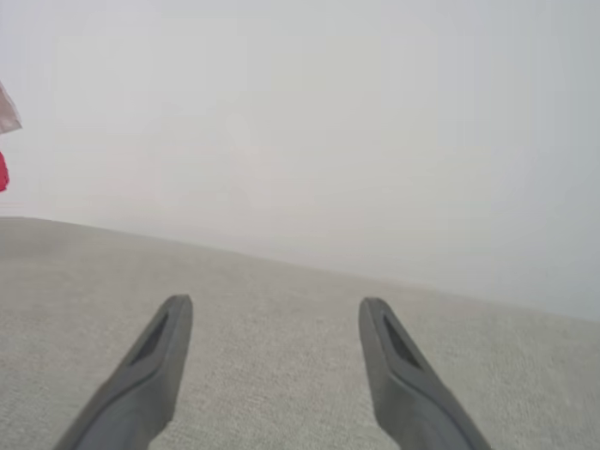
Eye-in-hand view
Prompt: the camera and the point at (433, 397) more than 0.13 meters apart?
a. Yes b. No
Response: b

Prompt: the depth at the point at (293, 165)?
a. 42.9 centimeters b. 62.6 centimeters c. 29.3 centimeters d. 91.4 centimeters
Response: b

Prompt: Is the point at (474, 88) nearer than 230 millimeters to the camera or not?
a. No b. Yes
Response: a

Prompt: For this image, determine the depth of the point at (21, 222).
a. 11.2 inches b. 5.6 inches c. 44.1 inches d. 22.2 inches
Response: d

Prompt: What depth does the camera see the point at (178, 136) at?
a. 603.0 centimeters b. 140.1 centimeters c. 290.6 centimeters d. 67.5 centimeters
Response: d

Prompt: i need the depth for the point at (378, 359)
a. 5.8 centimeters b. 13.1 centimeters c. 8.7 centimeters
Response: c

